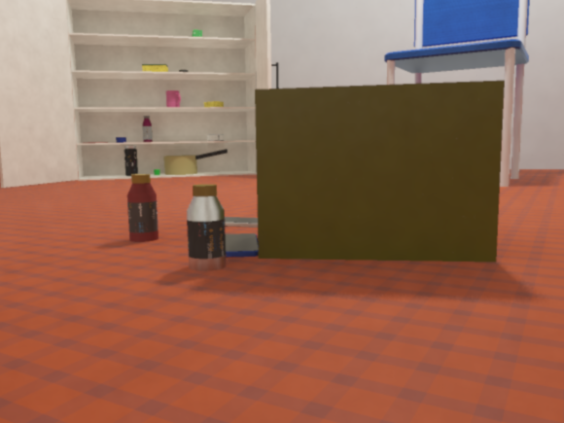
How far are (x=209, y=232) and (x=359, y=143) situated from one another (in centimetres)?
21.7

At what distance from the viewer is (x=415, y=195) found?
65.0 centimetres

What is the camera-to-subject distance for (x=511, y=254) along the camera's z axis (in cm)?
69.3

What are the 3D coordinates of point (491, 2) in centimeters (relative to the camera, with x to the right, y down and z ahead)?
(79.7, -79.6, 200.2)

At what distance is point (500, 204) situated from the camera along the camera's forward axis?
48.25 inches

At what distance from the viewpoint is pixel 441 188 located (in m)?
0.645

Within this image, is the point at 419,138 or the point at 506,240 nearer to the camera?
the point at 419,138

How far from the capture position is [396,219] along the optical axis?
0.657 meters

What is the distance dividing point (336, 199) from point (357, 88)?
14.1cm

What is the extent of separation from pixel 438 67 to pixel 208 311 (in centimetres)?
180.0

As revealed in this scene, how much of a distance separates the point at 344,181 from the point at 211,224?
0.178 metres

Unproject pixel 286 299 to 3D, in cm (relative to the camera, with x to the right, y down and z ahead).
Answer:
(0.4, 8.6, 50.1)

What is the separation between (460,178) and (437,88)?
0.372ft

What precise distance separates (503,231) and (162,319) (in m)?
0.629

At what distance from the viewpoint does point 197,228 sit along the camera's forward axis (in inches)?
24.15

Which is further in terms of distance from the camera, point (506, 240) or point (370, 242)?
point (506, 240)

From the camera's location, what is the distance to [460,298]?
1.647 feet

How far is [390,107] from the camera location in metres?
0.640

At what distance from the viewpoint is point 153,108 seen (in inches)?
96.57

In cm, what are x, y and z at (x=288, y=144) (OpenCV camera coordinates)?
(0.8, -8.6, 66.0)
